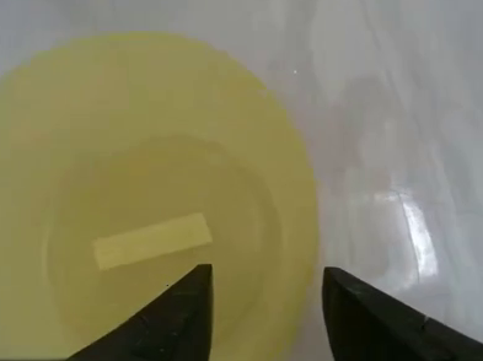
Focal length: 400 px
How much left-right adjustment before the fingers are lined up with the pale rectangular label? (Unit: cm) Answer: 4.2 cm left.
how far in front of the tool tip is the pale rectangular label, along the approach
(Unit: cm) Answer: Approx. 4.6 cm.
